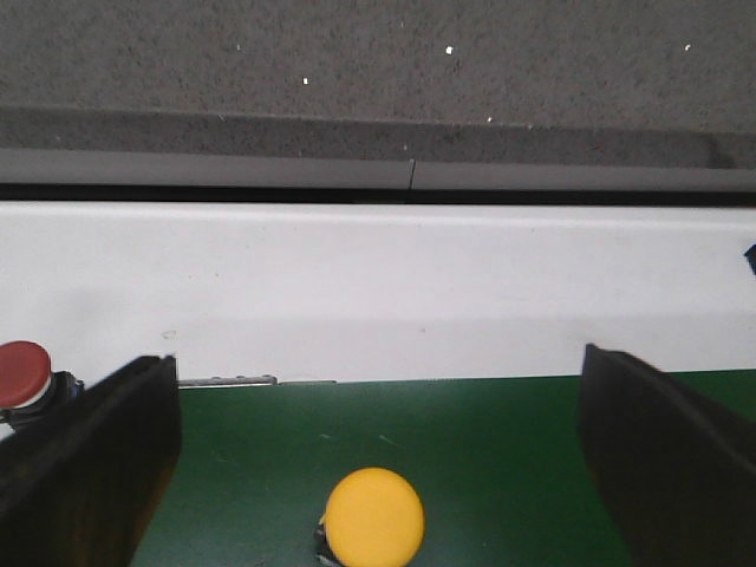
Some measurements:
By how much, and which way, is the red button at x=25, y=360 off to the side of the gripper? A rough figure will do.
7 in left.
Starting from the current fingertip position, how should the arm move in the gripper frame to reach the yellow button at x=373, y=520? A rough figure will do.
0 in left, 3 in down, 2 in forward.
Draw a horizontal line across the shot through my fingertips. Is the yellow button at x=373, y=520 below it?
Yes.
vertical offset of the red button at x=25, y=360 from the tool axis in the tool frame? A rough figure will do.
4 in down.
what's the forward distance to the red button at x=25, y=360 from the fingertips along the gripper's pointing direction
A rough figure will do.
7 in.
